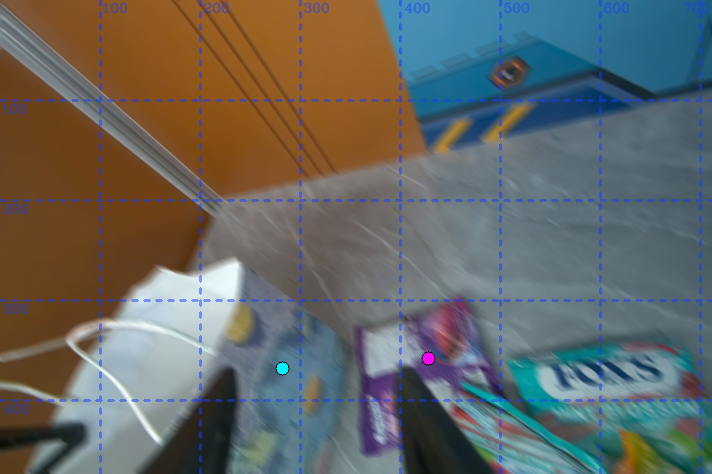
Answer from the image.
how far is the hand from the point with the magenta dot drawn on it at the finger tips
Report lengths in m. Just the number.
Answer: 0.313
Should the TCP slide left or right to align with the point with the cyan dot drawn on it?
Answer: left
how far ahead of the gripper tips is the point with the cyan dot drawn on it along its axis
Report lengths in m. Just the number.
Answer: 0.119
